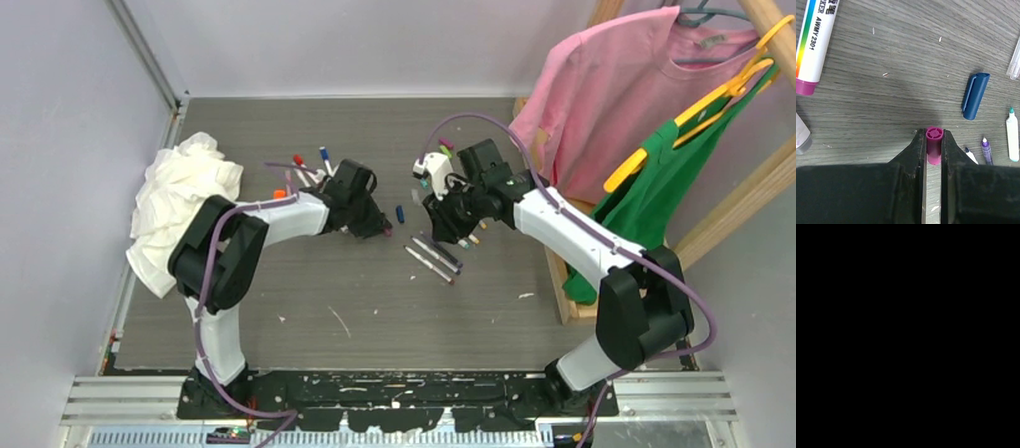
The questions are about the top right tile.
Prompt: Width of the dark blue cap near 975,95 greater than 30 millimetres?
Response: No.

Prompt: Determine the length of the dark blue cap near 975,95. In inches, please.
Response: About 1.6 inches.

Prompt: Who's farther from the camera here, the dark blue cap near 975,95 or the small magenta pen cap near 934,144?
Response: The dark blue cap.

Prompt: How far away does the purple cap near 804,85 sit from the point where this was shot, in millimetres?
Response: About 82 millimetres.

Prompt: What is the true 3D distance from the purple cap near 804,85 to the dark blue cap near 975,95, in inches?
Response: About 4.5 inches.

